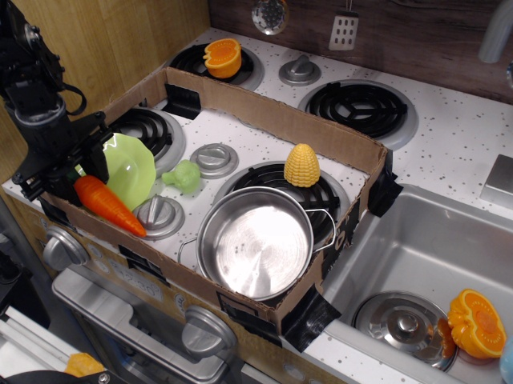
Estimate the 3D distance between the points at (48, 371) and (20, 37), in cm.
21.7
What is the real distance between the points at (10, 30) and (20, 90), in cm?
6.3
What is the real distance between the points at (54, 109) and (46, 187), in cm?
8.2
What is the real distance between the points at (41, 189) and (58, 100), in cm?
8.4
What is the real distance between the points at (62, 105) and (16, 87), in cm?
4.0
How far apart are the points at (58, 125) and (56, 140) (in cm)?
1.4
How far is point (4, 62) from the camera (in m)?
0.342
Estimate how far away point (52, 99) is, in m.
0.388
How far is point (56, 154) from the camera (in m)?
0.423
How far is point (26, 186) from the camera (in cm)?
42.2
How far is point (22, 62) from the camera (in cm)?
35.0
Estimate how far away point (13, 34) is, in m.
0.319
